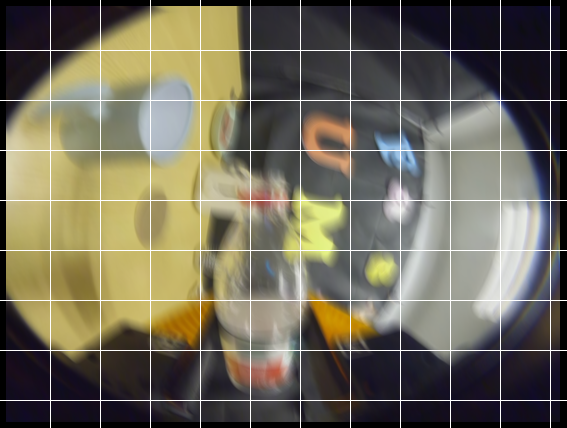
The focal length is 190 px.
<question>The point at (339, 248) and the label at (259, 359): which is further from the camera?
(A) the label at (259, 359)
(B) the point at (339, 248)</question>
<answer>(B)</answer>
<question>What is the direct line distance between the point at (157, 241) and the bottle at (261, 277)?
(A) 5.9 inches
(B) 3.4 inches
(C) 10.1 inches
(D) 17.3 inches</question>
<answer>(C)</answer>
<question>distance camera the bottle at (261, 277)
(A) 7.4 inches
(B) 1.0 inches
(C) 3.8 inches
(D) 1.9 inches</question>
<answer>(C)</answer>
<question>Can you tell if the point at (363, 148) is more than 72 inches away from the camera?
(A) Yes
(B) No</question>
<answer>(B)</answer>
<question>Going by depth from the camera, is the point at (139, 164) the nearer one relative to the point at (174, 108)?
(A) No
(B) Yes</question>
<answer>(A)</answer>
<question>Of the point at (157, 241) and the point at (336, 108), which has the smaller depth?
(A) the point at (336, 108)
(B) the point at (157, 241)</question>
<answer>(B)</answer>
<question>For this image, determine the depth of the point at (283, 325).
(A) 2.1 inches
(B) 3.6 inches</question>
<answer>(B)</answer>
